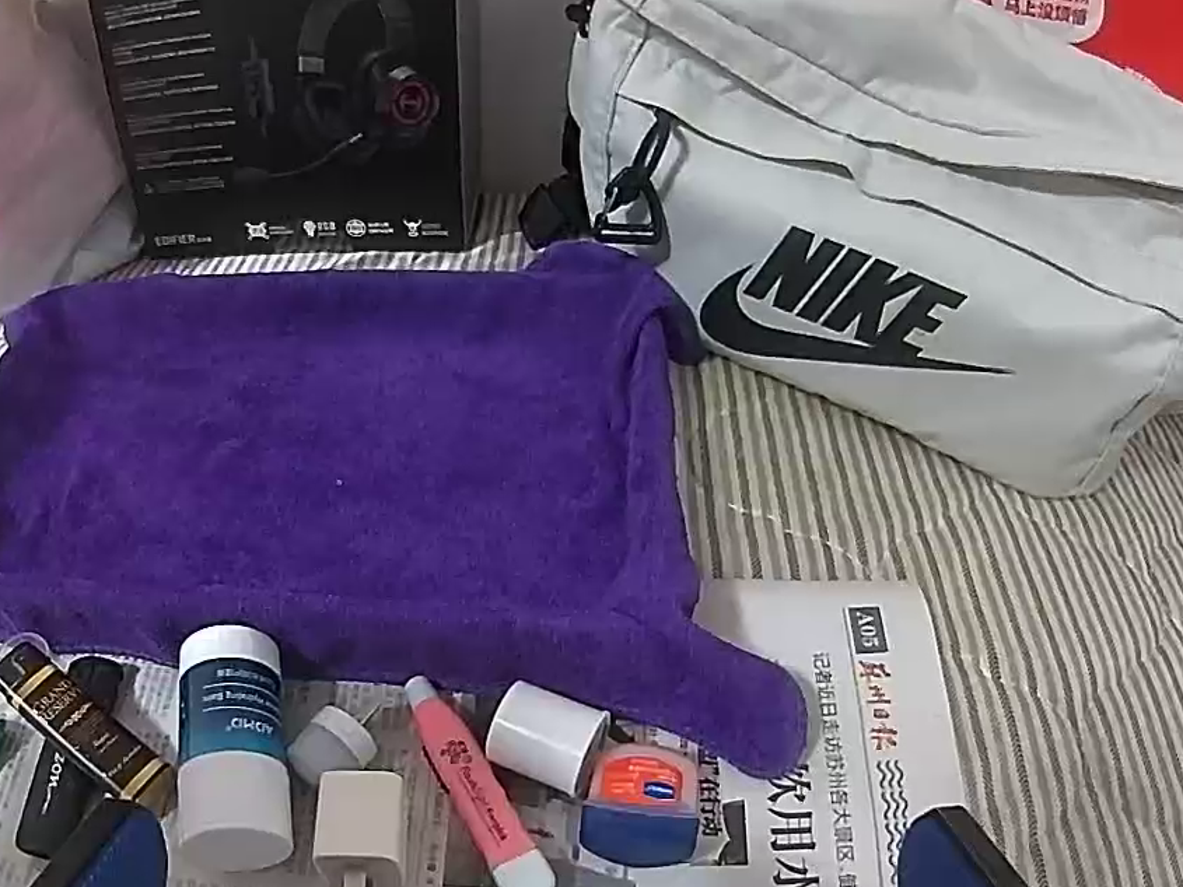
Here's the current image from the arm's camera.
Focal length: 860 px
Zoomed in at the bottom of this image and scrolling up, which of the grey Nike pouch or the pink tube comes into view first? the pink tube
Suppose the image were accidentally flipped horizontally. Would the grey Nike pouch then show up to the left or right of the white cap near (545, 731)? left
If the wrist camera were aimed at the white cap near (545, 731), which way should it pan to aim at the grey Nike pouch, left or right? right
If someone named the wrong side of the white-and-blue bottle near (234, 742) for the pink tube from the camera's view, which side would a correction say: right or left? right
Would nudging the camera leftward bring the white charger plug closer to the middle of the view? yes
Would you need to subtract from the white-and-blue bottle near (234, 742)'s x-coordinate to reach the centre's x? no
